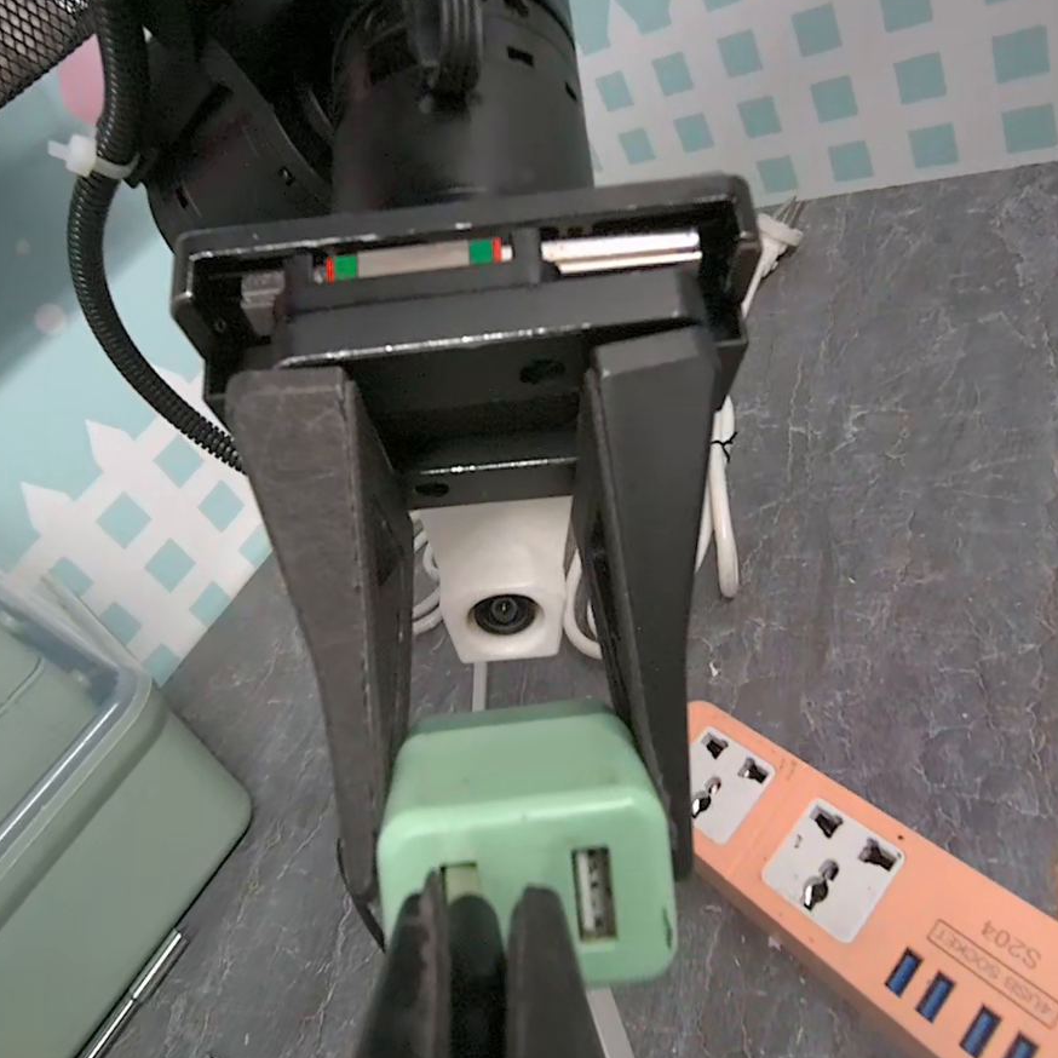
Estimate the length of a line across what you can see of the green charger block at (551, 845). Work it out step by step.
True size ≈ 3.9 cm
Edges: (378, 852), (668, 841)
Size in the image = √((668 − 378)² + (852 − 841)²) = 290 px
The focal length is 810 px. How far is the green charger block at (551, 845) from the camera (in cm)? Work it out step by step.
Depth = focal length × true size ÷ size in the image = 810 × 3.9 ÷ 290 = 10.9 cm
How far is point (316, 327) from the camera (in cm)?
13.1
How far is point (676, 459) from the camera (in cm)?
12.4
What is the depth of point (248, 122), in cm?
19.7
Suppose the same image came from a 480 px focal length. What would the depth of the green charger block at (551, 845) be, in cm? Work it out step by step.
Depth = focal length × true size ÷ size in the image = 480 × 3.9 ÷ 290 = 6.5 cm
